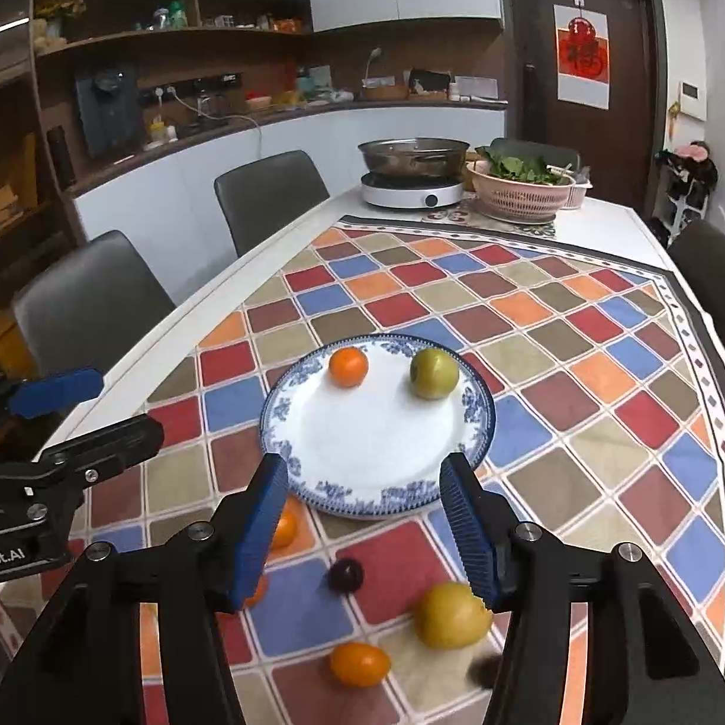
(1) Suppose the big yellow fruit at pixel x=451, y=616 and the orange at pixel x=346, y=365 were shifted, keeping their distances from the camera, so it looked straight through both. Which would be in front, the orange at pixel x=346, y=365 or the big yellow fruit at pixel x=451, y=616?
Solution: the big yellow fruit
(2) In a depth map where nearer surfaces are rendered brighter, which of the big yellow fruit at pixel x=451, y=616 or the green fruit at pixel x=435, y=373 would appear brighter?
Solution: the big yellow fruit
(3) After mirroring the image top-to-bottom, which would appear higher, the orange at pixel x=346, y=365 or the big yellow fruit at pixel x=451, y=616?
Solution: the big yellow fruit
